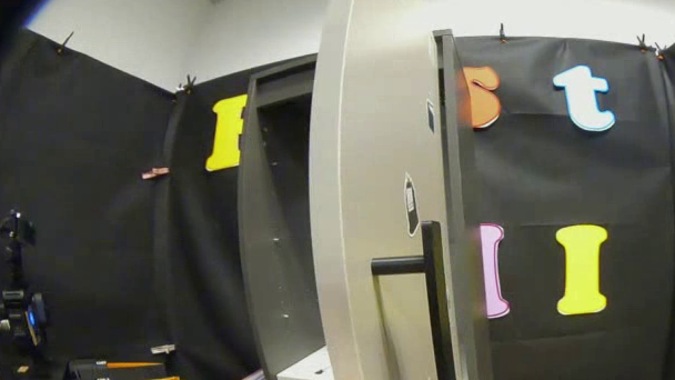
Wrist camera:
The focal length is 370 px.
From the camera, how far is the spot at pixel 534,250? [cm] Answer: I'd estimate 87.1 cm.
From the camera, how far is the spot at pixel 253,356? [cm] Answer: I'd estimate 100.3 cm.
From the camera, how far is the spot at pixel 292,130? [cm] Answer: I'd estimate 76.7 cm.
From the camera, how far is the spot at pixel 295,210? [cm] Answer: I'd estimate 73.6 cm.
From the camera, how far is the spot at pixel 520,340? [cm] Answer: I'd estimate 83.5 cm.
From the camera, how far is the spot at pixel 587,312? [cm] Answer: I'd estimate 77.3 cm.
